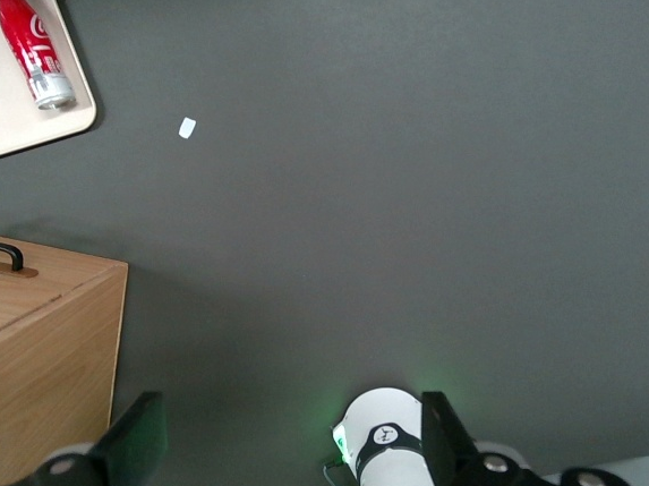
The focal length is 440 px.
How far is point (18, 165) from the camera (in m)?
0.669
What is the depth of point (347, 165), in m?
0.674
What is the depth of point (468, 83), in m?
0.649
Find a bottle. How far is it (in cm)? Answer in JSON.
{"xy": [22, 27], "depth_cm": 59.0}
